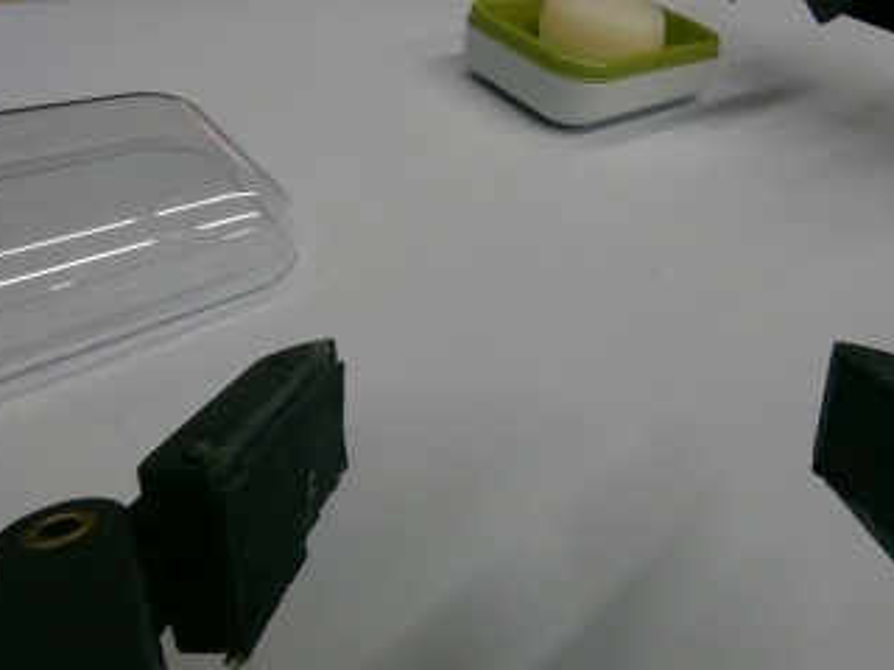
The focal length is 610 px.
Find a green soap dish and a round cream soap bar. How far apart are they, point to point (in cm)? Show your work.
Green soap dish: pixel (579, 90), depth ≈ 29.2 cm
Round cream soap bar: pixel (599, 29), depth ≈ 30.4 cm
Offset in the image plane ≈ 3.8 cm
Depth offset = 30.4 - 29.2 = 1.2 cm
Total distance = √(offset in the image plane² + depth offset²) = √(3.8² + 1.2²) = 4.0 cm
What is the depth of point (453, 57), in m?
0.350
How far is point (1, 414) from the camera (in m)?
0.152
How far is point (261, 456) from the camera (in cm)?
6.8
